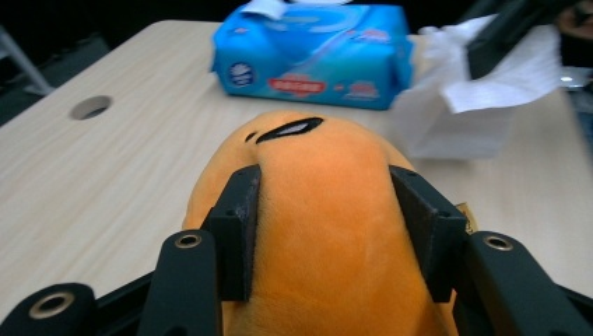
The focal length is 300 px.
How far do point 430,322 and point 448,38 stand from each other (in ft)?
0.502

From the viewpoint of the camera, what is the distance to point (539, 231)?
213mm

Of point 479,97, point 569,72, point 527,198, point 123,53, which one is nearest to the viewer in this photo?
point 479,97

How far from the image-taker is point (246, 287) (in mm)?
75

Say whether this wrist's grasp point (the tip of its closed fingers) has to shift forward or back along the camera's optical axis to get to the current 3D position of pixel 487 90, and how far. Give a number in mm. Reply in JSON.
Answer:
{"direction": "forward", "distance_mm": 50}

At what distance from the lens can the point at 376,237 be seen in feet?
0.262

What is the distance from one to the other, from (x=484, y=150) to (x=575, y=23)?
0.089m

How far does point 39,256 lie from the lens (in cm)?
23.6

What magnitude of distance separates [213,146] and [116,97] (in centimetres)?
17.6

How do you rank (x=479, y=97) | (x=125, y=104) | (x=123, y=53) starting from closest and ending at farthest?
(x=479, y=97) → (x=125, y=104) → (x=123, y=53)

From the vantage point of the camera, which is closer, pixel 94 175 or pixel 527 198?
pixel 527 198

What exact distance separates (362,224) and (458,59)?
0.129 metres

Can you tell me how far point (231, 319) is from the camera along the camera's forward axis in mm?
75

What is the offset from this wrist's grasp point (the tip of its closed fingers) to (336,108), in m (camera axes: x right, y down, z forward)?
(0.033, -0.066, 0.214)

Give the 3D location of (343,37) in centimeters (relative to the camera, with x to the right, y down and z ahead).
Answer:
(4.5, -12.5, 28.8)

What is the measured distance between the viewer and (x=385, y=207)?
0.281 feet

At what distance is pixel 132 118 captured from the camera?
1.139ft

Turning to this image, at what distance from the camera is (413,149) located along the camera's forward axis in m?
0.223

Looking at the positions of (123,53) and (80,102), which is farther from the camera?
(123,53)

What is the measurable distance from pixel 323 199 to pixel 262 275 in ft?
0.085

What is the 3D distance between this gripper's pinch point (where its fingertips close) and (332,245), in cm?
3.8

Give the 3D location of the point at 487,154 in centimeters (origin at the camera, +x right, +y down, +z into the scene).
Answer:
(14.1, -1.0, 22.3)

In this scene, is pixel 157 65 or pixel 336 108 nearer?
pixel 336 108

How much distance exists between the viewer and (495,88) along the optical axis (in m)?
0.162

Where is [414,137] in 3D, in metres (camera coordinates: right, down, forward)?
(0.084, -0.022, 0.217)

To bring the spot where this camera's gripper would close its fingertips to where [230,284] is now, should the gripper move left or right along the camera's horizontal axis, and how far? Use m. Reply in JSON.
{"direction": "left", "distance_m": 0.026}

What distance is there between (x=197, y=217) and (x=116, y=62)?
44.8cm
